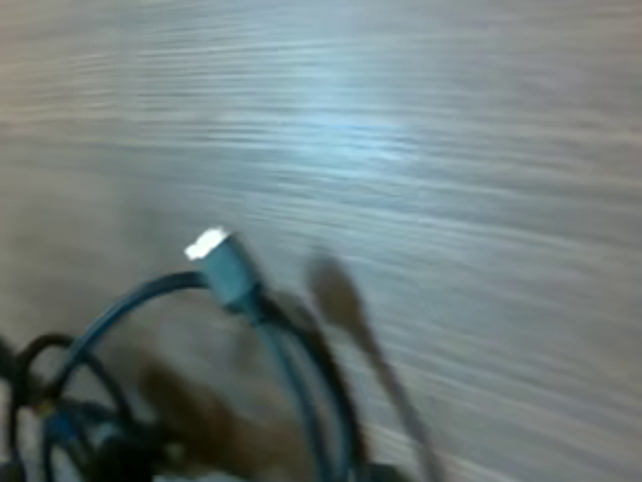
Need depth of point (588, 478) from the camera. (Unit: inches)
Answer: Around 7.4 inches.
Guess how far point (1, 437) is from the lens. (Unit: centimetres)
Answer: Around 34.2 centimetres.
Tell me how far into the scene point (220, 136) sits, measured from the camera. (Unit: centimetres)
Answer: Around 26.7 centimetres.
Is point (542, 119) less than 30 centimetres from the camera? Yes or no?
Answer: Yes.
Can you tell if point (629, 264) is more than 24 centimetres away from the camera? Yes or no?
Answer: No.
